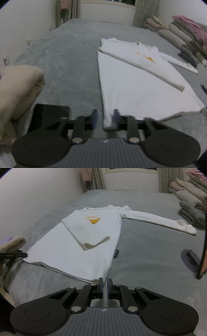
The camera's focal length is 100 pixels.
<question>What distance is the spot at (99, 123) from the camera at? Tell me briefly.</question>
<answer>Close to 16.3 cm.</answer>
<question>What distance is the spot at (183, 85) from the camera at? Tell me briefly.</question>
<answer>Close to 26.5 cm.</answer>
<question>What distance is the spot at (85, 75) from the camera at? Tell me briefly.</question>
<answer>Close to 25.5 cm.</answer>
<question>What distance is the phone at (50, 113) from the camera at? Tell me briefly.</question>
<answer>Close to 14.8 cm.</answer>
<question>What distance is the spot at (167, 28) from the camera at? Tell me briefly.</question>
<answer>Close to 157.7 cm.</answer>
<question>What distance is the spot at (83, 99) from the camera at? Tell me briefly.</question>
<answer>Close to 19.5 cm.</answer>
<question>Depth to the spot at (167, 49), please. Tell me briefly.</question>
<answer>Depth: 64.3 cm.</answer>
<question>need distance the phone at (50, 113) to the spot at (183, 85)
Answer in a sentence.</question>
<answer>It comes to 39.7 cm.</answer>
